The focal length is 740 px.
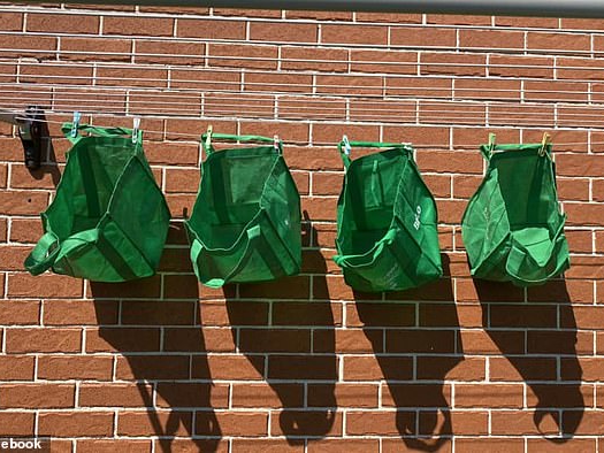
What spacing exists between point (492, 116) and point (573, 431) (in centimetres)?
111

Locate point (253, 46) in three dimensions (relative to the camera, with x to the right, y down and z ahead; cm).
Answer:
(-17, -63, 261)

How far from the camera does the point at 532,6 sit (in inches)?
47.6

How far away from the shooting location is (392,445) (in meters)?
2.48

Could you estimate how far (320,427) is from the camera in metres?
2.48

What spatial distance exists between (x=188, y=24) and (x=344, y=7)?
5.02ft

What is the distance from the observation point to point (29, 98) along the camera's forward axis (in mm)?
2459

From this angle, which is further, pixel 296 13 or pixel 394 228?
pixel 296 13

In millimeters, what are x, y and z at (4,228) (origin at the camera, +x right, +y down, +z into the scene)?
(-1005, 6, 2526)

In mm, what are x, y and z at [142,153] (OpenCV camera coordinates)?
(-502, -230, 2341)

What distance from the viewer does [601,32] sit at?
247cm

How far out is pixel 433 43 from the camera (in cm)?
263

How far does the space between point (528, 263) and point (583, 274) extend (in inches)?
17.2

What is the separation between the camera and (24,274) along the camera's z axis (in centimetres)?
251

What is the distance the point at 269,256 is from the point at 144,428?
2.47 ft

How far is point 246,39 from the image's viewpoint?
2618mm

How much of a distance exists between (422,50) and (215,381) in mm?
1358

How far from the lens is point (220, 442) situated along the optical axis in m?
2.47

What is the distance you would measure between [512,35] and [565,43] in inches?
7.7
